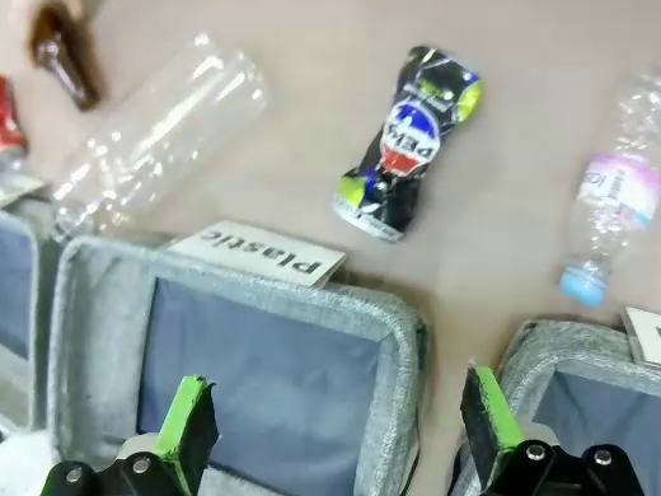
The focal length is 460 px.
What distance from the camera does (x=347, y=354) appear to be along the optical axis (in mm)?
351

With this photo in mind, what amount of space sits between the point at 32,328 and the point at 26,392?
6.84 inches

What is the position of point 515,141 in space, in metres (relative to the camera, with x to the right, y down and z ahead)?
(0.135, -0.078, 0.311)

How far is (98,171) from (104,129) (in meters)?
0.043

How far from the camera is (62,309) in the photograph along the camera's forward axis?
0.340 meters

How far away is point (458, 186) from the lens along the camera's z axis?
326 millimetres

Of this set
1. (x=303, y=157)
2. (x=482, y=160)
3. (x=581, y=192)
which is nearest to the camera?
(x=581, y=192)

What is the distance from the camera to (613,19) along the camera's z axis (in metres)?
0.279

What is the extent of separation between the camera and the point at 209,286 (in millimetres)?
385

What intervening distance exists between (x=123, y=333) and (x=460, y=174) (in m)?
0.327

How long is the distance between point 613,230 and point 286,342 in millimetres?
259

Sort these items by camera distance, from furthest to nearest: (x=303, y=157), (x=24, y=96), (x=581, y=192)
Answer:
1. (x=24, y=96)
2. (x=303, y=157)
3. (x=581, y=192)

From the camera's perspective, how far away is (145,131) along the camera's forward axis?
40.2cm

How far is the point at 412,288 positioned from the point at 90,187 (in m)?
0.326

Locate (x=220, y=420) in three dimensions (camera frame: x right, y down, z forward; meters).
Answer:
(-0.100, 0.156, 0.389)

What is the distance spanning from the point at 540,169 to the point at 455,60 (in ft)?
0.335

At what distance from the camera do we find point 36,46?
15.45 inches

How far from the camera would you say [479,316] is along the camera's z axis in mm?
326

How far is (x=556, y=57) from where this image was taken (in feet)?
0.973

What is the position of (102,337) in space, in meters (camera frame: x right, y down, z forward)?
(-0.214, 0.083, 0.390)

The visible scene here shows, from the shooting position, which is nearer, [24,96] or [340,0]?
[340,0]

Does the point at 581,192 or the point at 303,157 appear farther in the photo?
the point at 303,157

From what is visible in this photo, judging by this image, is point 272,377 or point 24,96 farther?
point 24,96
